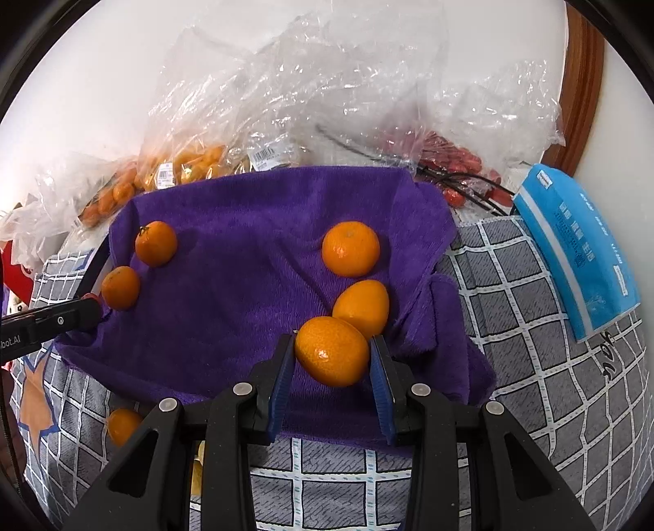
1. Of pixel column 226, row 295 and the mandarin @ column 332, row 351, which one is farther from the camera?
pixel column 226, row 295
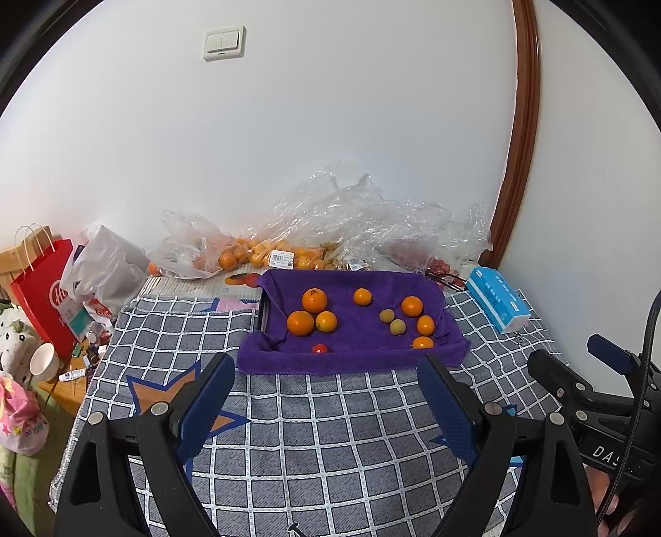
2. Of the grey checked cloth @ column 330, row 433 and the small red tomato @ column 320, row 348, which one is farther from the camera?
the small red tomato
